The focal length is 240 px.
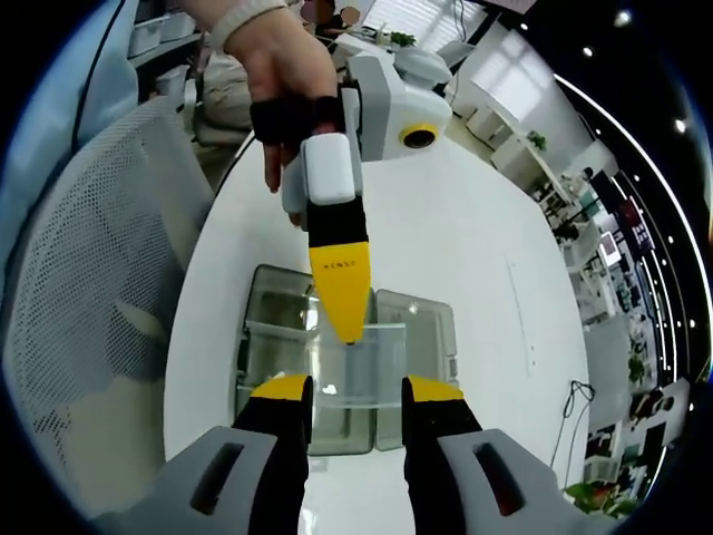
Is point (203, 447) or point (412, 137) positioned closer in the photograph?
point (203, 447)

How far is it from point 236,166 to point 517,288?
0.586 m

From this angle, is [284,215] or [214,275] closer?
[214,275]

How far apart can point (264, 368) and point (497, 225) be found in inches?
23.14

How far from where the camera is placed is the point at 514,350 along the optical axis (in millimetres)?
351

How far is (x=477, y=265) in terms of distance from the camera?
401 millimetres

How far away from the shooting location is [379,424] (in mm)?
188

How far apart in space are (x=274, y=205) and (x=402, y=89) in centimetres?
22.6

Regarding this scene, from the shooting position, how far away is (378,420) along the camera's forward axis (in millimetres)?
189

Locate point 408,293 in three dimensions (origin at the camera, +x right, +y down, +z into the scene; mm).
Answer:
(67, 28, 306)

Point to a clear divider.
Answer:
[357,373]

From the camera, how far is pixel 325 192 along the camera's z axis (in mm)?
101

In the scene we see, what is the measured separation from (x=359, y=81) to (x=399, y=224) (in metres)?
0.267

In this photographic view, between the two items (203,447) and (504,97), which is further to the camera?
(504,97)

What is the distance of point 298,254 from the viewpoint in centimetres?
26.7

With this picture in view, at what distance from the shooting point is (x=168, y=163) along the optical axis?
169mm

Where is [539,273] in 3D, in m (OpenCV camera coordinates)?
(0.531, 0.004, 0.536)

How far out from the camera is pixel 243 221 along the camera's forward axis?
257mm
